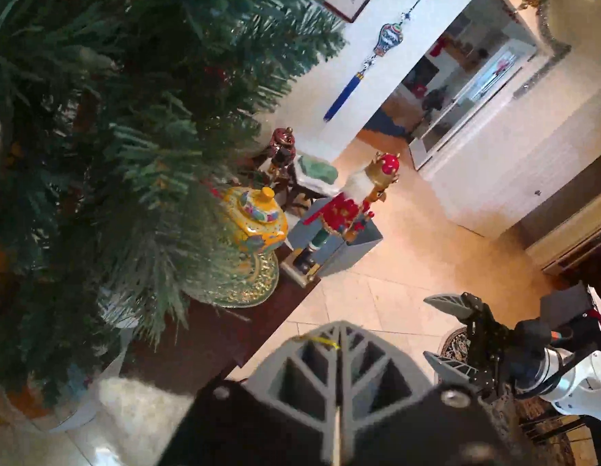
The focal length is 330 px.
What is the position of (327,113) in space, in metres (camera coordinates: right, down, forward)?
(0.147, -0.691, 1.900)

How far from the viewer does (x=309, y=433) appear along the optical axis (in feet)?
0.223

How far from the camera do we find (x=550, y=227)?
458.5 centimetres

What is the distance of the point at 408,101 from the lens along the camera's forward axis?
13.223 ft

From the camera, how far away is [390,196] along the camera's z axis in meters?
3.255

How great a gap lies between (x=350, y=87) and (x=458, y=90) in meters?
2.790

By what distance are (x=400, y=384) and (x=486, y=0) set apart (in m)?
4.303

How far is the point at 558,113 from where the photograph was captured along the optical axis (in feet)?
9.502

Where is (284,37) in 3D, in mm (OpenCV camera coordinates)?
(-12, -131, 216)

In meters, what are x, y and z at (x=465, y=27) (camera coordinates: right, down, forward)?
(1.834, -2.352, 3.352)

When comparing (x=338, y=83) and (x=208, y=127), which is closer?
(x=208, y=127)

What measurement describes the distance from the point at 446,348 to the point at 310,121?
1.744 m

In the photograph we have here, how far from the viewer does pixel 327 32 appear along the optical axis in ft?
0.693

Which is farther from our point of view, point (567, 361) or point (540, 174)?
point (540, 174)

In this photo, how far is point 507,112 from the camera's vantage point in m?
3.336

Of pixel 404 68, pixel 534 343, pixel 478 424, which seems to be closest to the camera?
pixel 478 424

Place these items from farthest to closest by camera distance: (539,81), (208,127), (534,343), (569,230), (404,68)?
(569,230) > (539,81) > (404,68) > (534,343) > (208,127)

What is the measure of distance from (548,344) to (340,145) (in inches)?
73.42

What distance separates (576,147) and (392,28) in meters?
3.080

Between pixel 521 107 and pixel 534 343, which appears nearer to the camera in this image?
pixel 534 343

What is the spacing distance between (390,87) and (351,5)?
1.729 ft

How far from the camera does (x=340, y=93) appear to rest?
1.817 meters

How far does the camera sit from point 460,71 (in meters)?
3.770
